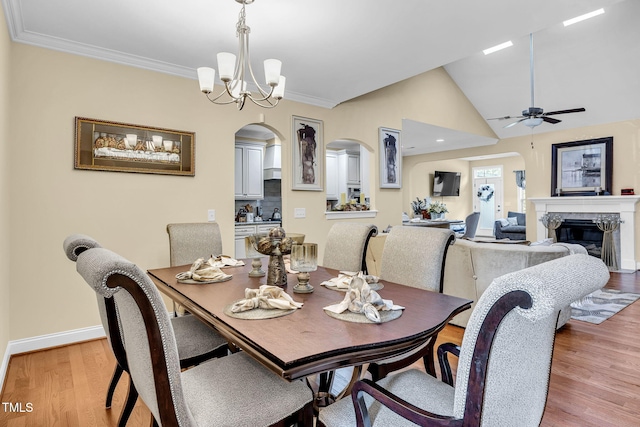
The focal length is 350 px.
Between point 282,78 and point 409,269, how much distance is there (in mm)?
1525

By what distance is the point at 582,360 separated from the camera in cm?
252

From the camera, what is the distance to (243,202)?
6.30 meters

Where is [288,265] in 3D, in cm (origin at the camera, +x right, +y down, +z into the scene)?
(-21, 35, 239)

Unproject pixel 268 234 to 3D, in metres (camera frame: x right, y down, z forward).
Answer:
(-0.25, 0.10, 1.74)

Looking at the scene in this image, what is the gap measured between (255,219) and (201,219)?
2714 millimetres

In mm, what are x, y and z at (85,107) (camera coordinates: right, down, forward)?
(-1948, -881, 2926)

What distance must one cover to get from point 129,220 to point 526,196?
23.1 feet

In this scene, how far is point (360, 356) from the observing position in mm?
1029

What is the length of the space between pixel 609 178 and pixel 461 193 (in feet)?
17.4

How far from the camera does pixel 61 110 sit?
2826 mm

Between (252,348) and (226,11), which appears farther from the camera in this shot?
(226,11)

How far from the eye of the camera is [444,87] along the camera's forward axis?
6.10 m

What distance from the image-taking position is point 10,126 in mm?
2617

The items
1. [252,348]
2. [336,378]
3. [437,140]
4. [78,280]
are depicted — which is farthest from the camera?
[437,140]

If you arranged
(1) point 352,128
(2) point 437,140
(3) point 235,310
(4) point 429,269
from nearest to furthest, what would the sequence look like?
(3) point 235,310 → (4) point 429,269 → (1) point 352,128 → (2) point 437,140

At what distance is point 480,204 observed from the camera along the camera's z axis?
37.0ft

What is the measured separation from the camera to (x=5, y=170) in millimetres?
2463

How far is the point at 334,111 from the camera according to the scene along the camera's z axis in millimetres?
4547

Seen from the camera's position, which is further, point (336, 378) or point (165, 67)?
point (165, 67)

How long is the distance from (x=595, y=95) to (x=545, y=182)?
5.61 ft

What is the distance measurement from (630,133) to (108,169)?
763 cm

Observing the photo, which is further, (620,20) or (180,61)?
(620,20)
